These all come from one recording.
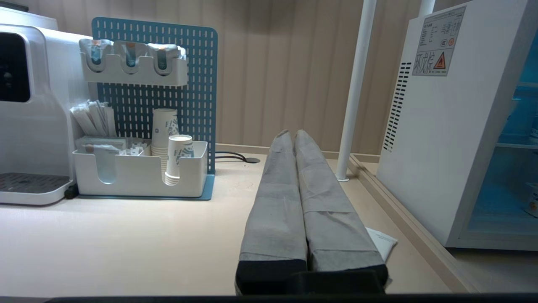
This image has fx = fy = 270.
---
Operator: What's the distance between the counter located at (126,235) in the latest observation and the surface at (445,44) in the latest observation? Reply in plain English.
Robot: distance from the counter located at (126,235) in the latest observation to the surface at (445,44) in the latest observation is roughly 71.9 cm
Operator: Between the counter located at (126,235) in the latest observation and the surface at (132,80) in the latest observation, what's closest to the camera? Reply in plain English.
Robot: Comparing the counter located at (126,235) in the latest observation with the surface at (132,80) in the latest observation, the nearer to the camera is the counter located at (126,235) in the latest observation.
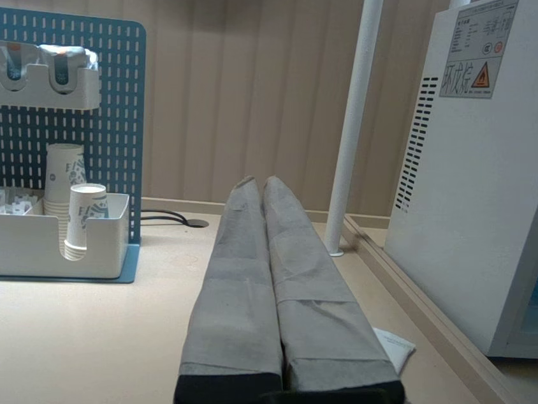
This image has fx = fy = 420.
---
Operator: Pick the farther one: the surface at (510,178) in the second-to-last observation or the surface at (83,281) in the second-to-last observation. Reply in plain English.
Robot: Of the surface at (510,178) in the second-to-last observation and the surface at (83,281) in the second-to-last observation, the more remote from the camera is the surface at (510,178) in the second-to-last observation.
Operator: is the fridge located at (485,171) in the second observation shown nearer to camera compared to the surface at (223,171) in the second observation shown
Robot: yes
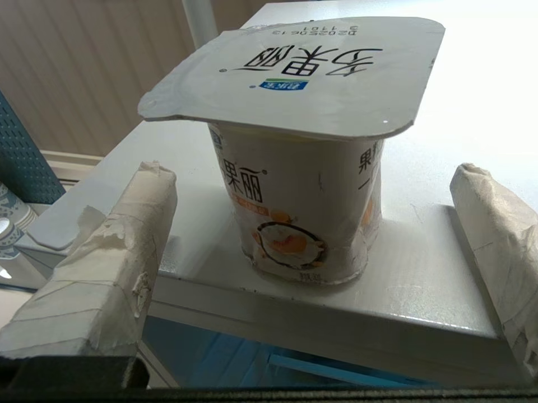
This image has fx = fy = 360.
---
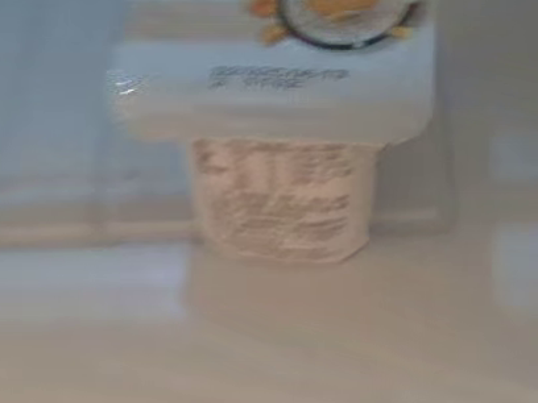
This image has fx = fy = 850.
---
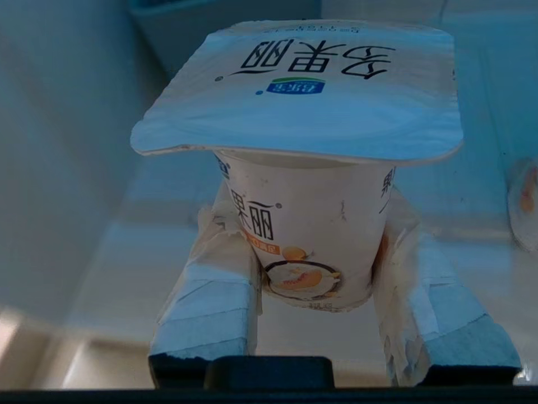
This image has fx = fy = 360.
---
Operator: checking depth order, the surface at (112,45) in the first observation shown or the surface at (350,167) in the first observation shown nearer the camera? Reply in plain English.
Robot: Of the surface at (112,45) in the first observation shown and the surface at (350,167) in the first observation shown, the lower depth value goes to the surface at (112,45) in the first observation shown.
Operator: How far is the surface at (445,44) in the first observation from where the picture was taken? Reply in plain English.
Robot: From where the picture was taken, the surface at (445,44) in the first observation is about 55.5 cm away.
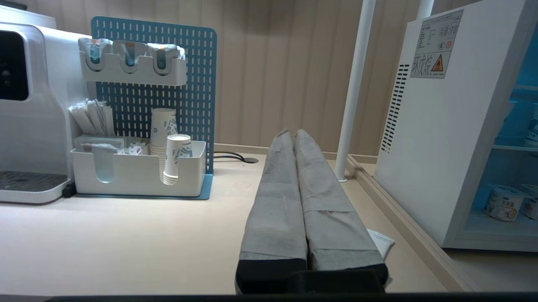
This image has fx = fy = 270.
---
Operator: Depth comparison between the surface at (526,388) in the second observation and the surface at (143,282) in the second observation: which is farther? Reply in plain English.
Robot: Measured from the camera, the farther of the surface at (526,388) in the second observation and the surface at (143,282) in the second observation is the surface at (143,282) in the second observation.
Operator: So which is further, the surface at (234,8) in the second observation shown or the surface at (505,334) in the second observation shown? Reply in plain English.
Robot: Depth comparison of the surface at (234,8) in the second observation shown and the surface at (505,334) in the second observation shown: the farther is the surface at (234,8) in the second observation shown.
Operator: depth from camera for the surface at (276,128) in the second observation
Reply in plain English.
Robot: The range from the camera to the surface at (276,128) in the second observation is 99.7 cm.
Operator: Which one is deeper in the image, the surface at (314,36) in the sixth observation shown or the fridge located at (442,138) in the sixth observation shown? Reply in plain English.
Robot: Comparing how far the fridge located at (442,138) in the sixth observation shown and the surface at (314,36) in the sixth observation shown are from the camera, the farther is the surface at (314,36) in the sixth observation shown.
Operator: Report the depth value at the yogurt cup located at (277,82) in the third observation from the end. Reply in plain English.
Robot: Seen from the camera, the yogurt cup located at (277,82) in the third observation from the end lies at a depth of 18.0 cm.
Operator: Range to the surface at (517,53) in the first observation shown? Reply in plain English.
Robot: From the lens, the surface at (517,53) in the first observation shown is about 41.6 cm away.
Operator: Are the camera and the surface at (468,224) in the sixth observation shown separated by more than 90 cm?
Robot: no
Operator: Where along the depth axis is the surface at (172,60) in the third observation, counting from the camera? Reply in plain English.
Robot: From where the picture was taken, the surface at (172,60) in the third observation is about 73.4 cm away.
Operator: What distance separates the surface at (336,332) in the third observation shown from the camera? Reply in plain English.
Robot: The z-distance from the camera to the surface at (336,332) in the third observation shown is 11.1 cm.
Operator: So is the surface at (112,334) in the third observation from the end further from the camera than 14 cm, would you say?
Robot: yes
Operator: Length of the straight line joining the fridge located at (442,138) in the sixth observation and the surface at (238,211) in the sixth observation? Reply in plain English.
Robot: Straight-line distance, the fridge located at (442,138) in the sixth observation to the surface at (238,211) in the sixth observation: 44.7 cm.
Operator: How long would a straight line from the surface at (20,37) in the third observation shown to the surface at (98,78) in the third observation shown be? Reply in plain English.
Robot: Straight-line distance, the surface at (20,37) in the third observation shown to the surface at (98,78) in the third observation shown: 18.0 cm.
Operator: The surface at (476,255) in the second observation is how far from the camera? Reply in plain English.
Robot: From the lens, the surface at (476,255) in the second observation is about 58.8 cm away.
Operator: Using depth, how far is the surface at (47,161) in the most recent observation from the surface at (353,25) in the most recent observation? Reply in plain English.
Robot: The segment joining the surface at (47,161) in the most recent observation and the surface at (353,25) in the most recent observation has a length of 94.4 cm.
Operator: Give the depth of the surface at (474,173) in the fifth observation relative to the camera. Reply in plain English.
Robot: The distance from the camera to the surface at (474,173) in the fifth observation comes out to 17.6 cm.
